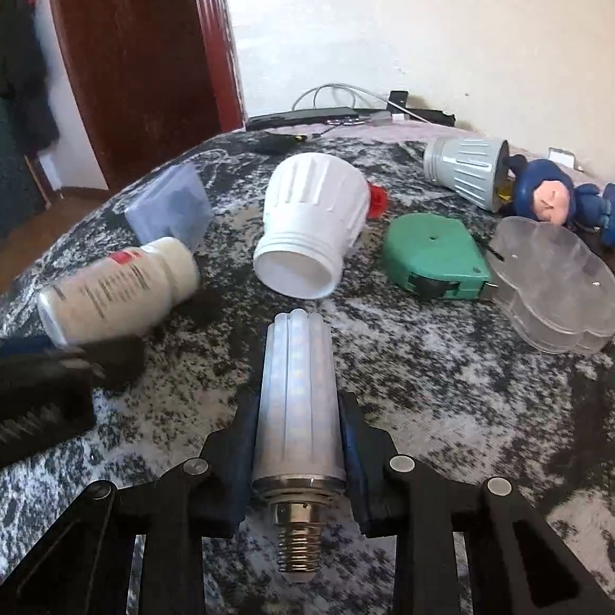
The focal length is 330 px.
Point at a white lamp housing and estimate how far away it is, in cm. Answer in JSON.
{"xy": [310, 222], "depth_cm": 14.8}
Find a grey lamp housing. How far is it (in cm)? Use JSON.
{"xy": [467, 171], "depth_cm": 20.0}
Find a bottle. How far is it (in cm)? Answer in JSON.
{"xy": [119, 291], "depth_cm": 12.5}
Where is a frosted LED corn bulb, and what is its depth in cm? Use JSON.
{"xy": [297, 397], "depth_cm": 10.3}
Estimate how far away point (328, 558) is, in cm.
9.3
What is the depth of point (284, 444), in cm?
9.1
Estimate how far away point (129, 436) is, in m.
0.13
